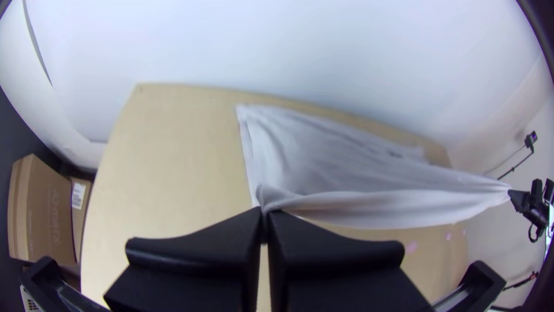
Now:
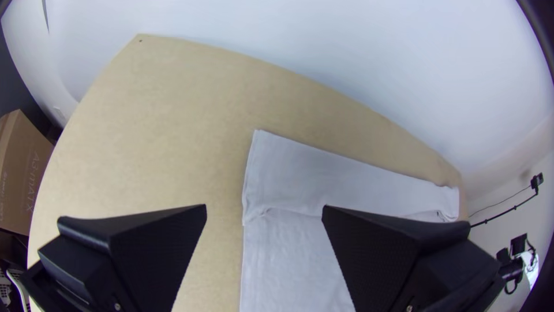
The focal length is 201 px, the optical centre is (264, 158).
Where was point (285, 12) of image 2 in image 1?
[250, 51]
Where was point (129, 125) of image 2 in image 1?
[151, 161]
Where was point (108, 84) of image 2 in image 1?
[125, 132]
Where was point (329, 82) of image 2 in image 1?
[299, 96]
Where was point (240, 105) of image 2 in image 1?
[228, 133]
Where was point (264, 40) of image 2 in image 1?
[239, 75]
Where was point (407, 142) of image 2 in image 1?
[378, 131]
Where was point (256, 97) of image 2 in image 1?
[239, 124]
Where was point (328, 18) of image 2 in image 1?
[285, 48]
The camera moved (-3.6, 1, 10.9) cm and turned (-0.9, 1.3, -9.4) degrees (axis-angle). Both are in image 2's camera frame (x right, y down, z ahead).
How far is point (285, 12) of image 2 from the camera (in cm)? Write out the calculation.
In image 1: (250, 51)
Lens distortion: too large to triangulate
Estimated depth: about 27.2 cm
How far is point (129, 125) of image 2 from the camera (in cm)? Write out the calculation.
In image 1: (151, 161)
Lens distortion: too large to triangulate
Estimated depth: about 22.4 cm
